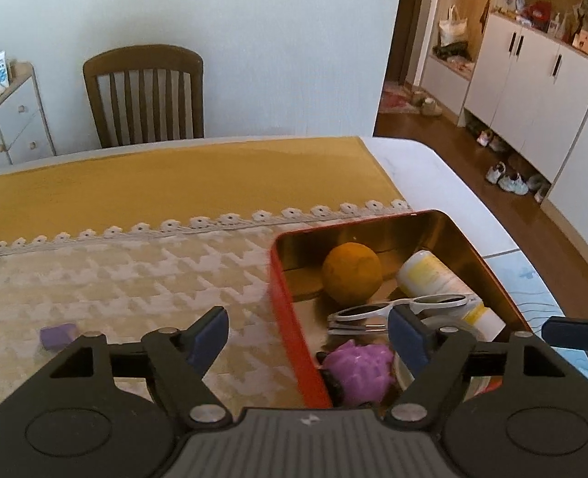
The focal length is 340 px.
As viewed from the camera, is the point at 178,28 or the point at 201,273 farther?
the point at 178,28

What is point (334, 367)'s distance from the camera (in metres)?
0.22

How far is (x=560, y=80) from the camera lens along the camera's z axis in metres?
1.33

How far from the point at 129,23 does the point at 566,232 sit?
2288 mm

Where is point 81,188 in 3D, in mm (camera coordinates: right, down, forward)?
(-293, -68, 402)

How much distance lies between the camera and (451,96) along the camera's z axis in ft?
7.71

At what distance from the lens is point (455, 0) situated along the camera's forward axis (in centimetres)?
212.6

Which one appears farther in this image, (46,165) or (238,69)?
(238,69)

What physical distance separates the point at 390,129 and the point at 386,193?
1.99 meters

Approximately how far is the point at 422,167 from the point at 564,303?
4.418 ft

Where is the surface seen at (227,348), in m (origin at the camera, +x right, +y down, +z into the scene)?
(-0.056, 0.091, 0.274)

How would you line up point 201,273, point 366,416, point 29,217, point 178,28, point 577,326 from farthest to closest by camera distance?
point 178,28 → point 29,217 → point 201,273 → point 577,326 → point 366,416

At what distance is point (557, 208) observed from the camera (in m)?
1.56

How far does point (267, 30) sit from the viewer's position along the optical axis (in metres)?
0.96

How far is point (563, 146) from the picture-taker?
1.43 metres

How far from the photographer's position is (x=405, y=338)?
123 millimetres

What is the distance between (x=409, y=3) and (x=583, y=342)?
3061 millimetres

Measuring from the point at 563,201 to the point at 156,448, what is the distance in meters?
2.16

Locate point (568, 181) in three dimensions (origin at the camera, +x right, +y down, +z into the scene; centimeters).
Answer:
(154.4, -31.4, 145.0)

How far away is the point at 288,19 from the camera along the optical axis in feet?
3.11

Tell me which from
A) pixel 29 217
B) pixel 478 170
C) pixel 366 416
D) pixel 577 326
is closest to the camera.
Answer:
pixel 366 416

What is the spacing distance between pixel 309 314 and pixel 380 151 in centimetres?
31.6

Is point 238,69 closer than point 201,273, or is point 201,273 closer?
point 201,273
